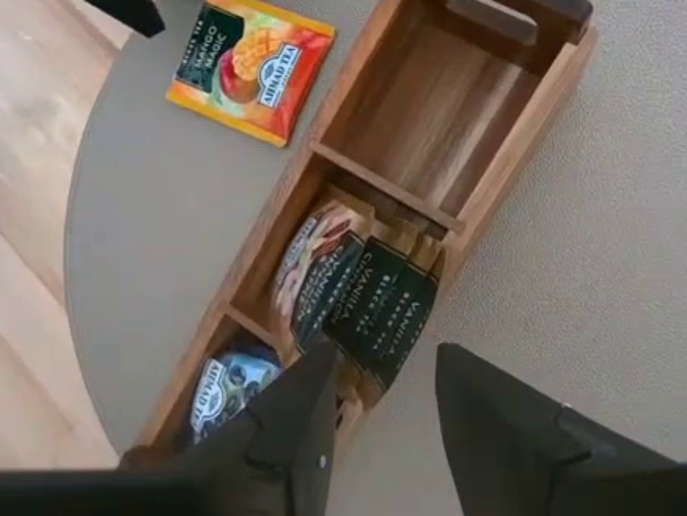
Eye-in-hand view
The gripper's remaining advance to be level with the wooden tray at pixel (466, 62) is 148 mm.
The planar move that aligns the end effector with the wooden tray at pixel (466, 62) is 44 mm to the right and 67 mm up.
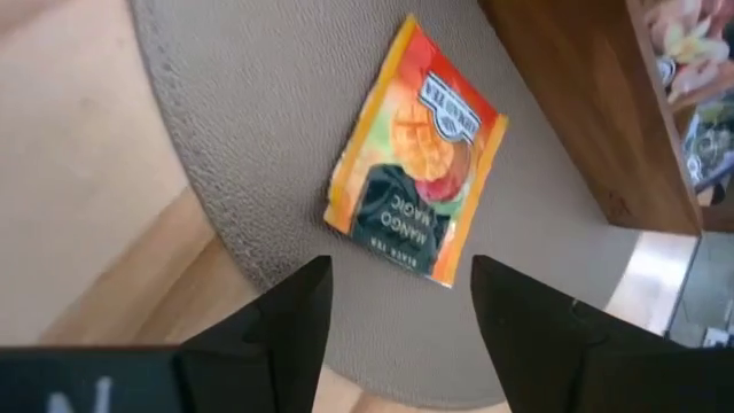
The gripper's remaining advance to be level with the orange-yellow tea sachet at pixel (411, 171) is 32 mm.
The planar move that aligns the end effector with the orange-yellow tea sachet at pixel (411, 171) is 4 mm to the right and 23 mm up.
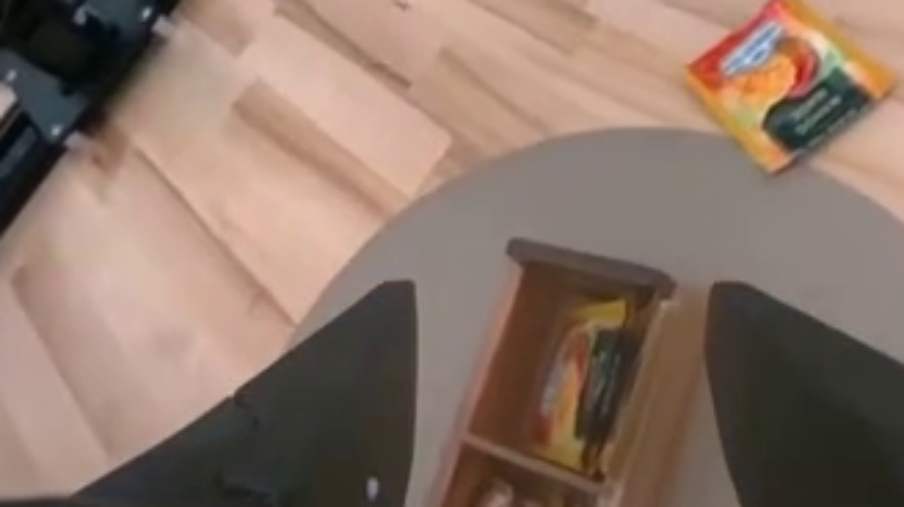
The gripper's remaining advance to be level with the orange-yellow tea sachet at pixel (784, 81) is 296 mm.
